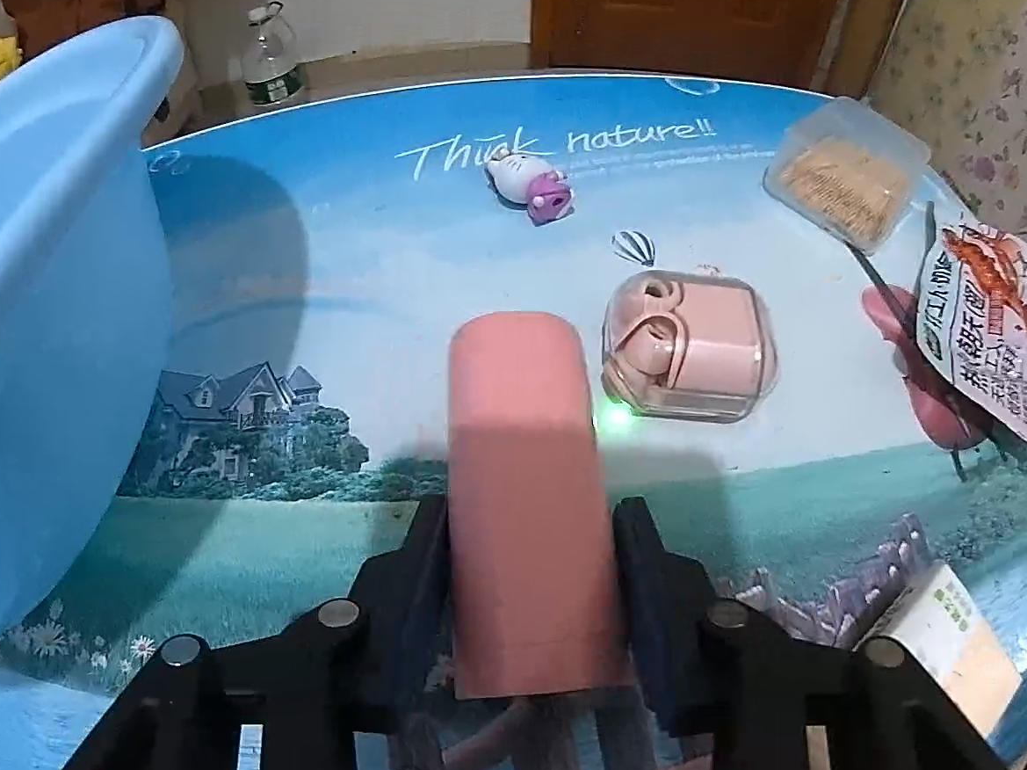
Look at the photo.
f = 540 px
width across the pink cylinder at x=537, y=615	3.3cm
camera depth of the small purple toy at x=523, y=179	18.9cm
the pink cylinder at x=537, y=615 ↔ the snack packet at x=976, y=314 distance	22.3cm
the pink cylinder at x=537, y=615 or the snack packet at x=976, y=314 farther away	the snack packet
